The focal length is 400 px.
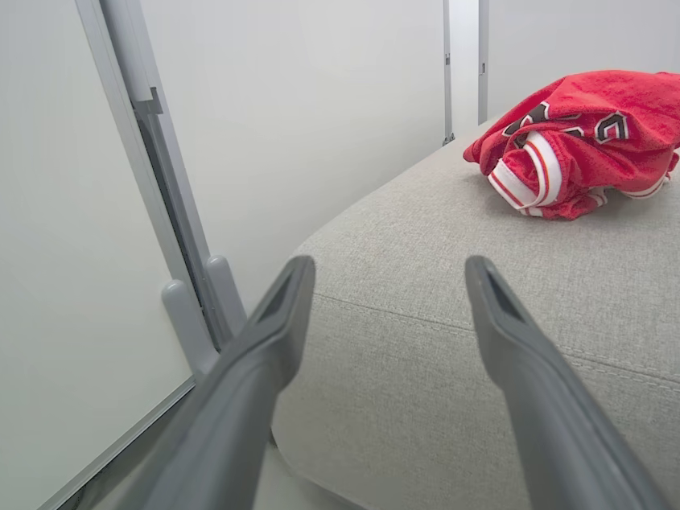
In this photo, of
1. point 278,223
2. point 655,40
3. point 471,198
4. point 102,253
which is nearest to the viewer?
point 471,198

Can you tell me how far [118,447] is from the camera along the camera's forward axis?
0.599 metres

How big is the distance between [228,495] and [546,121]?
0.354 m

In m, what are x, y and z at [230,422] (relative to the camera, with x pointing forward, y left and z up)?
(0.068, 0.017, -0.027)

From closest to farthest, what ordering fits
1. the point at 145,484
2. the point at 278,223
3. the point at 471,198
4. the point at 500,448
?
the point at 145,484 < the point at 500,448 < the point at 471,198 < the point at 278,223

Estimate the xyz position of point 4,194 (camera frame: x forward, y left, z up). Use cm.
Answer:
(44.7, 34.5, 6.3)

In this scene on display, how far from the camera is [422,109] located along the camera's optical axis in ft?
4.114

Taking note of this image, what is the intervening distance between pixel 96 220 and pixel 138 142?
11.4 centimetres

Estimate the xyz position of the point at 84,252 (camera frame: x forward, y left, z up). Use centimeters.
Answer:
(52.3, 30.6, 0.4)

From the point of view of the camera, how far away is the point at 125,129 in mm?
537

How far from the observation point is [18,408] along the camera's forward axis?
490 millimetres

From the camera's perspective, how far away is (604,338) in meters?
0.227

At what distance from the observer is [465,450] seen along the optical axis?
276 mm

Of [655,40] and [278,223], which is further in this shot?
[655,40]

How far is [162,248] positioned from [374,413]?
425 millimetres

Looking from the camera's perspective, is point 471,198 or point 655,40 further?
point 655,40

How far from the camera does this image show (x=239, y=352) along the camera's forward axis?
0.080 meters

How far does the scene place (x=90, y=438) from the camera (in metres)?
0.562

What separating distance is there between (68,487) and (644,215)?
2.408 ft

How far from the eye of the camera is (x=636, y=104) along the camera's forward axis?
27.9 cm

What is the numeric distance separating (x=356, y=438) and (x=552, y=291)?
208mm

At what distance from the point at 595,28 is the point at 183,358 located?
1298 mm

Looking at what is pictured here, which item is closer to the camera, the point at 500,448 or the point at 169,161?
the point at 500,448
